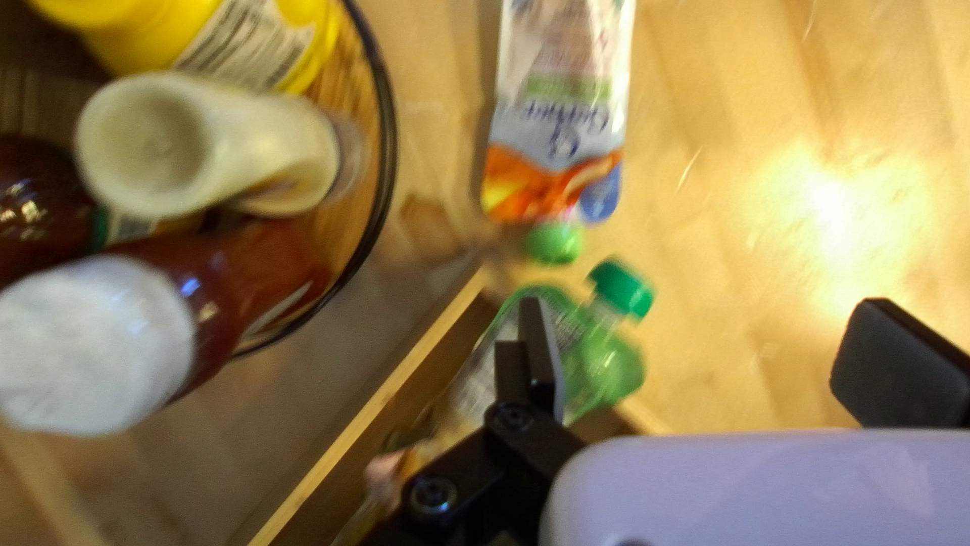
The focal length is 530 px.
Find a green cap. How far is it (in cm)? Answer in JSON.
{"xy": [624, 290], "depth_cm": 24.1}
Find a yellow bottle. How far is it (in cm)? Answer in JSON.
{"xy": [250, 42], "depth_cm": 19.2}
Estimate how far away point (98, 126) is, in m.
0.152
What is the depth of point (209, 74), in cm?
18.1
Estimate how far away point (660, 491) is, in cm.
7.3
